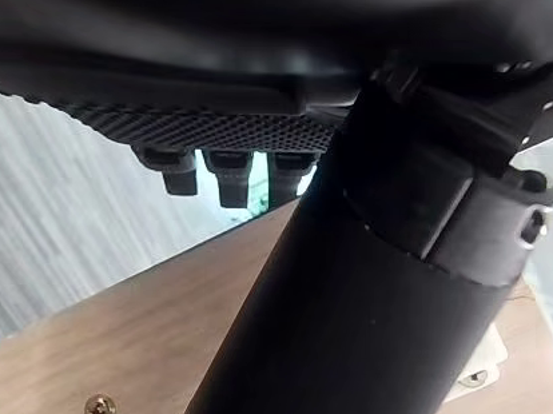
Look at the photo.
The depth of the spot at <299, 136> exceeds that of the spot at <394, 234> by four centimetres.
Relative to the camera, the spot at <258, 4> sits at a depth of four centimetres.
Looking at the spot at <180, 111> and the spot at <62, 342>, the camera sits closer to the spot at <180, 111>.
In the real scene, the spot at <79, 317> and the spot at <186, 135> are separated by five centimetres, point to point.
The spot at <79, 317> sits nine centimetres from the camera.
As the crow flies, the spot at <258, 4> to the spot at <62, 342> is eight centimetres.
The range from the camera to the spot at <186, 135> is nine centimetres.
